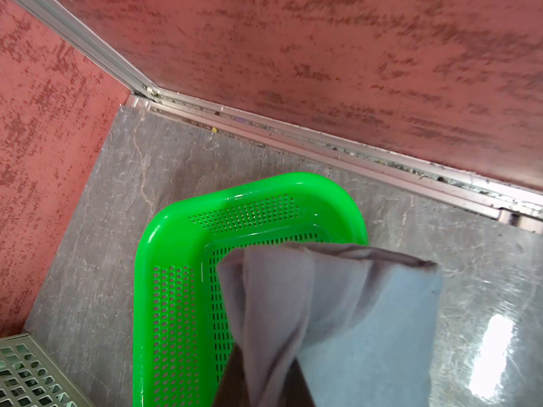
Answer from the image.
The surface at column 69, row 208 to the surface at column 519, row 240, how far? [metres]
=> I'd say 0.709m.
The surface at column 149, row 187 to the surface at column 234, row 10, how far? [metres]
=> I'd say 0.318m.
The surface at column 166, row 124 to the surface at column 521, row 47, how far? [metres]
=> I'd say 0.466m.
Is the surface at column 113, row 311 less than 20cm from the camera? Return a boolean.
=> False
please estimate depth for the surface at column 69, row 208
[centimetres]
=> I'd estimate 52.1cm.
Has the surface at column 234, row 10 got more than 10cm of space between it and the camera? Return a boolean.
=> True
